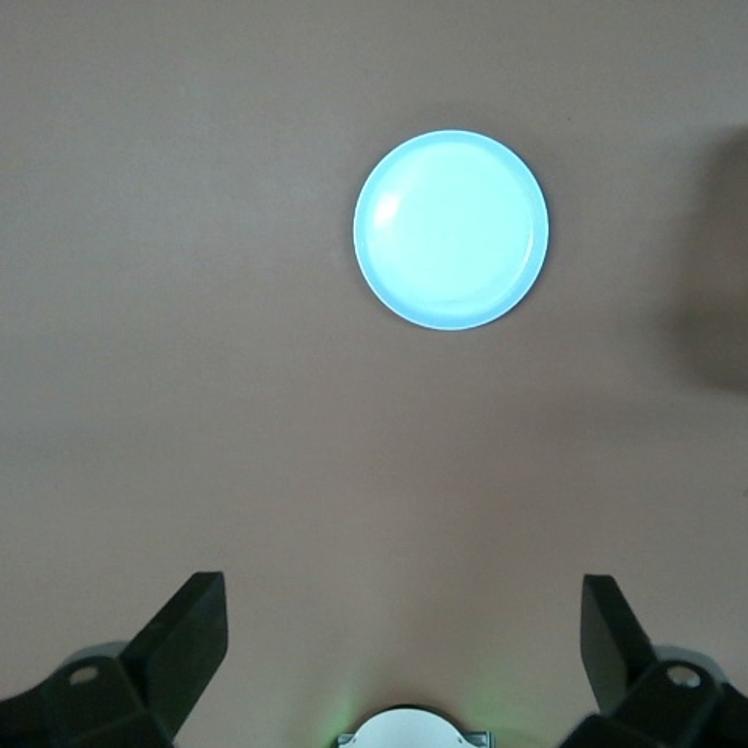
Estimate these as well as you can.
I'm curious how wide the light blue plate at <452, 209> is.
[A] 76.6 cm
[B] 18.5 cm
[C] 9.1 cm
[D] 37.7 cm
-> B
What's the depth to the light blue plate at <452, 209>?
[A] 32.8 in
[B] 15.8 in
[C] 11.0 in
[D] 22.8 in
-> D
